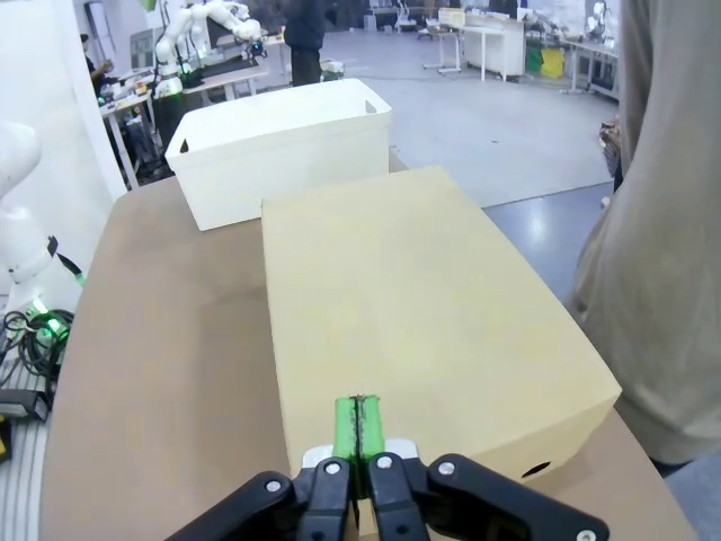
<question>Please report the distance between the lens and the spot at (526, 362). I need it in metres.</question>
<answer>0.26</answer>
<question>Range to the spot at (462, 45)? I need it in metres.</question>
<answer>5.40</answer>
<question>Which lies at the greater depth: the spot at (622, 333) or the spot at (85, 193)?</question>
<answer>spot at (85, 193)</answer>
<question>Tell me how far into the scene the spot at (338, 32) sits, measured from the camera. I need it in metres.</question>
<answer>6.18</answer>
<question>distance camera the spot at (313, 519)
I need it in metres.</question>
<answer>0.08</answer>
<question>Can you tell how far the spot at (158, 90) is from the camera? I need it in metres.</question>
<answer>2.40</answer>
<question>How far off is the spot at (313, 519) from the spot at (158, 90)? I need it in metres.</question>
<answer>3.02</answer>
